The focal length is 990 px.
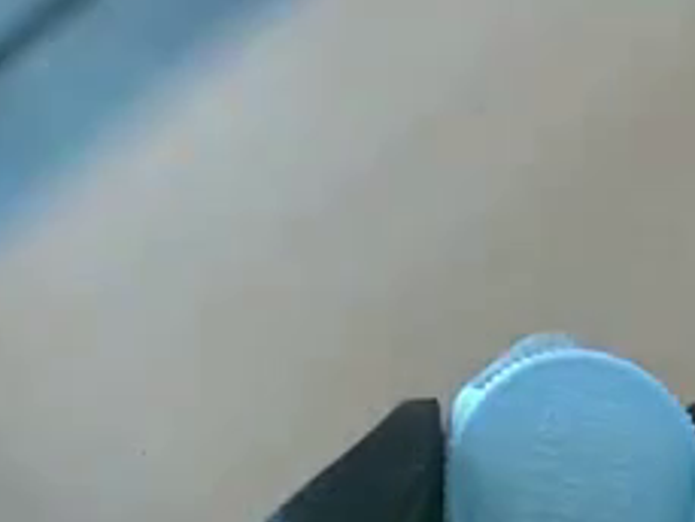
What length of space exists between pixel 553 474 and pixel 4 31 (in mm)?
1827

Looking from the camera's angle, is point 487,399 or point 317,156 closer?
point 487,399

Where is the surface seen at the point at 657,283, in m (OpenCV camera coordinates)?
(0.100, 0.007, 0.307)

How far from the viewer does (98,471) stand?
0.301 m

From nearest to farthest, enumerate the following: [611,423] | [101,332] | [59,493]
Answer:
[611,423] < [59,493] < [101,332]

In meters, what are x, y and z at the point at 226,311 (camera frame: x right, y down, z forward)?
(-0.037, 0.016, 0.318)

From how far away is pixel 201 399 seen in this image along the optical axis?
305 mm

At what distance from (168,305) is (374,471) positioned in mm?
246

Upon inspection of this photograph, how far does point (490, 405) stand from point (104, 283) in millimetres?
260

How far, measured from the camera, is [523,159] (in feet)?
1.057

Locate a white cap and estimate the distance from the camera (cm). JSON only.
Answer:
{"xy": [572, 484], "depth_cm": 8.9}

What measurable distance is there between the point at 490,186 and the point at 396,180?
0.031 m

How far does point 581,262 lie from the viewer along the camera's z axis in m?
0.303

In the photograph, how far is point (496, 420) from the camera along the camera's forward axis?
0.298 ft

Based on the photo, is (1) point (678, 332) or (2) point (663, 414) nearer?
(2) point (663, 414)

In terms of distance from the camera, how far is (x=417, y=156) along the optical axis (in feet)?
1.086

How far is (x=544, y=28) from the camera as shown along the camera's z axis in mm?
347

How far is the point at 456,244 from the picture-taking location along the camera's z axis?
0.311 metres
